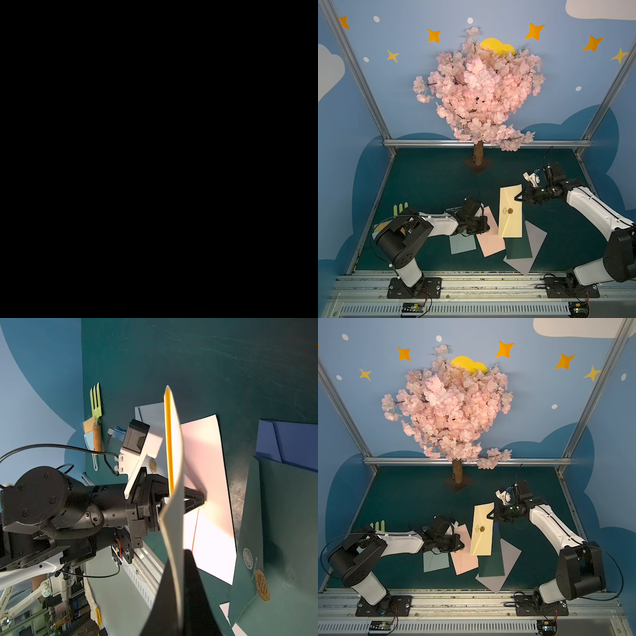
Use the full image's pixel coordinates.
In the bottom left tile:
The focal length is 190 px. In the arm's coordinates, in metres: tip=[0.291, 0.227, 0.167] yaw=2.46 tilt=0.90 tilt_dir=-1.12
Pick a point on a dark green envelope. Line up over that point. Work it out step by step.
Dark green envelope: pixel (316, 530)
Going straight down, the gripper lands at: (290, 492)
Gap right in the picture ~ 0.023 m
Gap up in the picture ~ -0.029 m
Picture right, in the arm's axes = (cos(yaw), sin(yaw)) = (cos(2.46), sin(2.46)) = (-0.777, 0.630)
Picture up, in the arm's axes = (-sin(yaw), cos(yaw)) = (-0.630, -0.777)
Move = gap right * picture right + gap up * picture up = 0.023 * (-0.777, 0.630) + (-0.029) * (-0.630, -0.777) = (0.000, 0.037) m
Target = tip + move = (0.291, 0.227) + (0.000, 0.037) = (0.291, 0.264) m
Distance to move = sqrt(0.000**2 + 0.037**2) = 0.037 m
Lined up already (within 0.02 m)? 0.037 >= 0.02, so no
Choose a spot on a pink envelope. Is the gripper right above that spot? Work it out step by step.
Pink envelope: pixel (209, 458)
Going straight down, the gripper lands at: (290, 492)
Gap right in the picture ~ -0.107 m
Gap up in the picture ~ 0.021 m
Picture right, in the arm's axes = (cos(yaw), sin(yaw)) = (cos(2.46), sin(2.46)) = (-0.777, 0.630)
Picture up, in the arm's axes = (-sin(yaw), cos(yaw)) = (-0.630, -0.777)
Move = gap right * picture right + gap up * picture up = -0.107 * (-0.777, 0.630) + 0.021 * (-0.630, -0.777) = (0.070, -0.084) m
Target = tip + move = (0.291, 0.227) + (0.070, -0.084) = (0.361, 0.143) m
Distance to move = sqrt(0.070**2 + (-0.084)**2) = 0.109 m
Lined up (within 0.02 m)? 0.109 >= 0.02, so no
